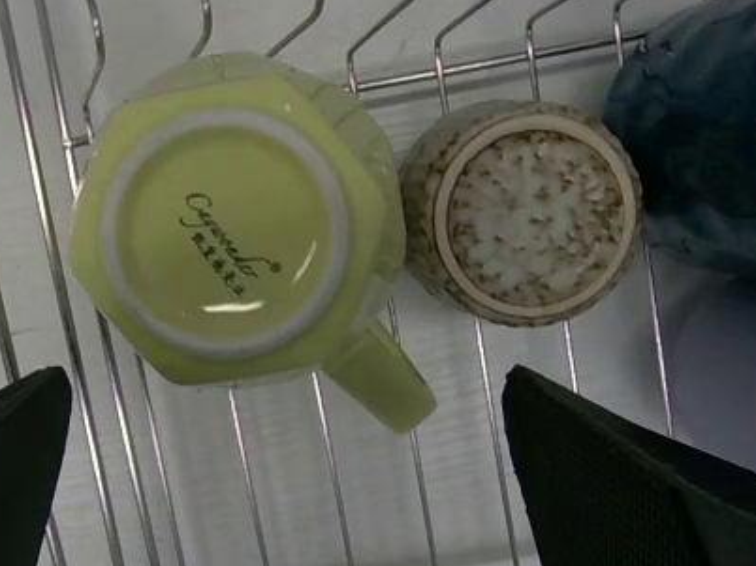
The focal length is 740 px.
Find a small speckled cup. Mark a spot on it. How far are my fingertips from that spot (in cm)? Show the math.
Where the fingertips would meet: at (280, 366), depth ≈ 14.9 cm
Small speckled cup: at (521, 190), depth ≈ 21.0 cm
Forward = object depth - fingertip depth = 21.0 - 14.9 = 6.1 cm
Right of the fingertips ≈ 6.8 cm
Down from the fingertips ≈ -4.2 cm
Distance = sqrt(forward^2 + right^2 + down^2) = sqrt(6.1^2 + 6.8^2 + (-4.2)^2) = 10.1 cm
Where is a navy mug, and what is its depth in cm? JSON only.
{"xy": [743, 104], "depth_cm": 16.7}
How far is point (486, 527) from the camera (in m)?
0.288
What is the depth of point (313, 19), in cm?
27.0
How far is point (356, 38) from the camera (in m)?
0.271
